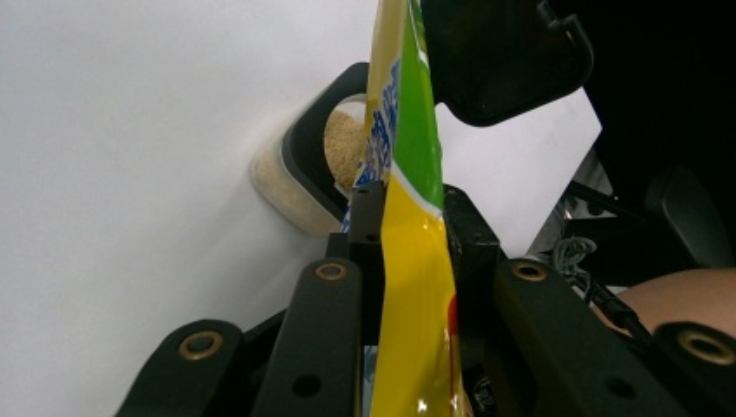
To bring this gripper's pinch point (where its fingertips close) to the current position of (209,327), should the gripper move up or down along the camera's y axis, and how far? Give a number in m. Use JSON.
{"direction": "down", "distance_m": 0.018}

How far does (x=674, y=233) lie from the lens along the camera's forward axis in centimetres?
36.6

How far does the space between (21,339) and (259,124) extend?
164mm

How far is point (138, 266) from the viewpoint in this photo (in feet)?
0.67

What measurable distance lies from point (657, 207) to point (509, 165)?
0.15 metres

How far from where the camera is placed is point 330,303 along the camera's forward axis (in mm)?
66

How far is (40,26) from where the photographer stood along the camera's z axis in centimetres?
19.0

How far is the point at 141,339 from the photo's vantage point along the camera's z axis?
7.97 inches

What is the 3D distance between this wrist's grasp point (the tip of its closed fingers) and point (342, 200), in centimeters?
7.2

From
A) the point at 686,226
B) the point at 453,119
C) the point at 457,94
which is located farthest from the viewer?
the point at 686,226

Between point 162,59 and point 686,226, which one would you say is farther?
point 686,226

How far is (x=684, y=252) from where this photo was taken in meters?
0.37

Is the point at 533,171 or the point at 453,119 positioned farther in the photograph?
the point at 533,171

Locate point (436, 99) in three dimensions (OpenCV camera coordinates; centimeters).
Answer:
(3.8, -6.0, 20.8)

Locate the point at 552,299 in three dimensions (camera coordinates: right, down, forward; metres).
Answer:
(0.032, 0.016, 0.066)

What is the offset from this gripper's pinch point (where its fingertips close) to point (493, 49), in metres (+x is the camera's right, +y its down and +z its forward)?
(0.048, -0.075, 0.061)

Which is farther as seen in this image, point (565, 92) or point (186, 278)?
point (186, 278)

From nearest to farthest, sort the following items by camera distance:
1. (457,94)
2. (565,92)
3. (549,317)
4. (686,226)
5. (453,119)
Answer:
(549,317) < (565,92) < (457,94) < (453,119) < (686,226)

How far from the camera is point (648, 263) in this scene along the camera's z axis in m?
0.41

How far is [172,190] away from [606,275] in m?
0.49

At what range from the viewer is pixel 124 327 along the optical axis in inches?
7.83

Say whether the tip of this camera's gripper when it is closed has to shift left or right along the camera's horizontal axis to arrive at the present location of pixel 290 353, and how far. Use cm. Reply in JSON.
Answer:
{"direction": "left", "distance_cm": 2.1}

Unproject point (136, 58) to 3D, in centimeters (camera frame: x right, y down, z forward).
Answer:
(-13.1, -8.5, 21.1)

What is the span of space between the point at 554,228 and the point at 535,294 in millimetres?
1520

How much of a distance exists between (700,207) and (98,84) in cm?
53.0

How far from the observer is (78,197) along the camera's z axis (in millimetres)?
193
